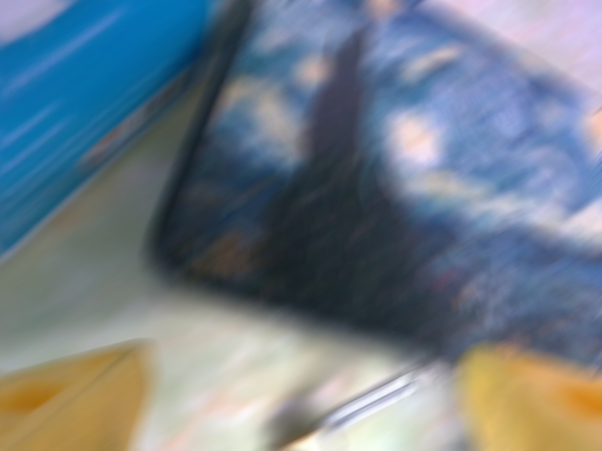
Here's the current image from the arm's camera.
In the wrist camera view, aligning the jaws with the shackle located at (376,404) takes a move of 4.1cm to the right and 12.1cm down.
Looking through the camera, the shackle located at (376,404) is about 21.2cm away.
